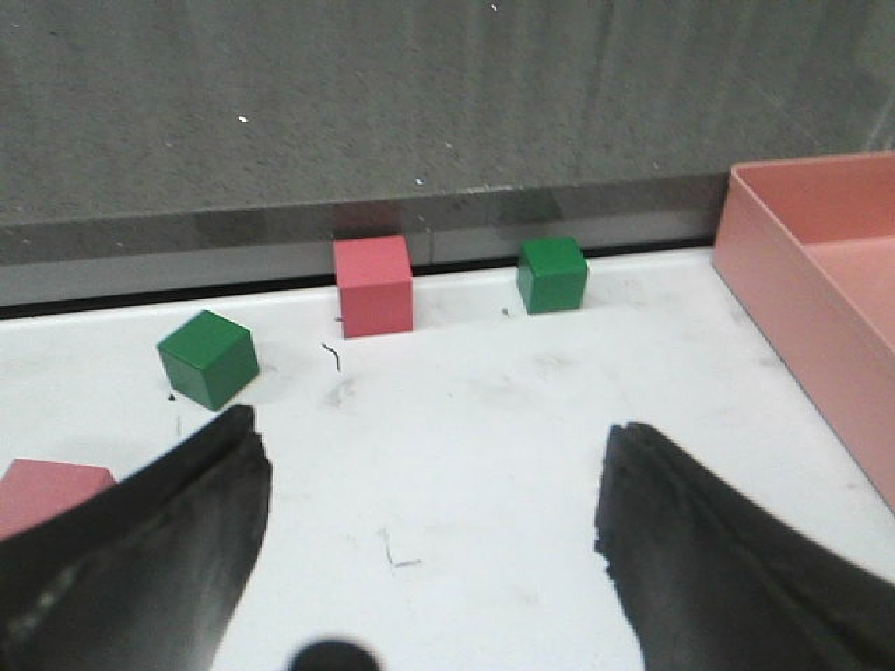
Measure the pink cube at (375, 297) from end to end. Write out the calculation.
True size ~ 7.9 cm
Edge pixels: (369, 238), (380, 333)
Apparent size = sqrt((380 - 369)**2 + (333 - 238)**2) = 96 px
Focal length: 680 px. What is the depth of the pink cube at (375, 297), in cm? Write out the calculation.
Depth = focal length * true size / apparent size = 680 * 7.9 / 96 = 56.0 cm
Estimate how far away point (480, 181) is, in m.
0.583
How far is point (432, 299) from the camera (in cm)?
61.0
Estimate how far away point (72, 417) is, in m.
0.508
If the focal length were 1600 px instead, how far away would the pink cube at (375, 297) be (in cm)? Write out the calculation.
Depth = focal length * true size / apparent size = 1600 * 7.9 / 96 = 131.7 cm
